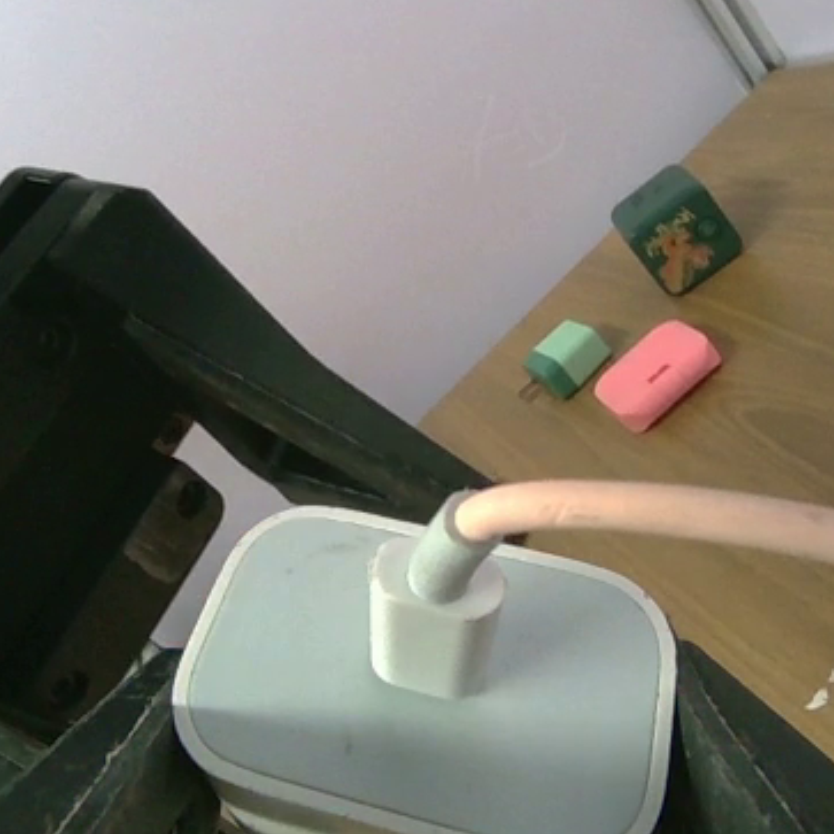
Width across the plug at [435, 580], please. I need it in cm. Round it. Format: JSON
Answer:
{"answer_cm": 1}
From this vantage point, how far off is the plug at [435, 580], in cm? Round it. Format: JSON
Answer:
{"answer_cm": 7}
